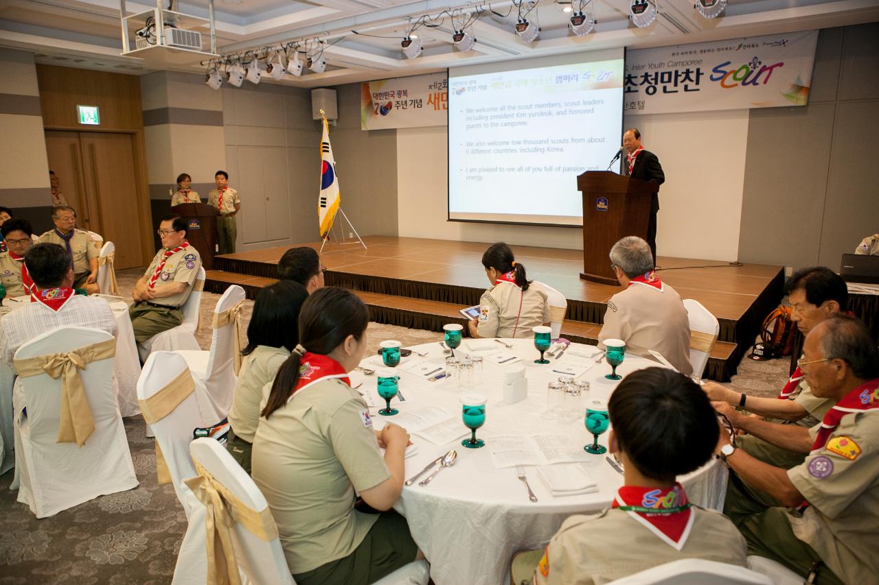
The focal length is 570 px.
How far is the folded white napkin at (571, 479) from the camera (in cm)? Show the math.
Edges: (537, 469), (598, 490)
Real size ≈ 16.5 cm
Size in pixels = √((598 - 537)² + (490 - 469)²) = 65 px
Depth = focal length · real size / size in pixels = 570 · 16.5 / 65 = 144.7 cm
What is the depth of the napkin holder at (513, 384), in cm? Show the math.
Edges: (515, 365), (515, 403)
Real size ≈ 13.1 cm
Size in pixels = 403 - 365 = 38 px
Depth = focal length · real size / size in pixels = 570 · 13.1 / 38 = 196.5 cm
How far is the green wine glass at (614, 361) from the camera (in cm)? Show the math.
Edges: (614, 338), (614, 379)
Real size ≈ 15.3 cm
Size in pixels = 379 - 338 = 41 px
Depth = focal length · real size / size in pixels = 570 · 15.3 / 41 = 212.7 cm
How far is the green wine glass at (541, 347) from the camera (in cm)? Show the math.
Edges: (541, 325), (543, 363)
Real size ≈ 15.7 cm
Size in pixels = √((543 - 541)² + (363 - 325)²) = 38 px
Depth = focal length · real size / size in pixels = 570 · 15.7 / 38 = 235.5 cm
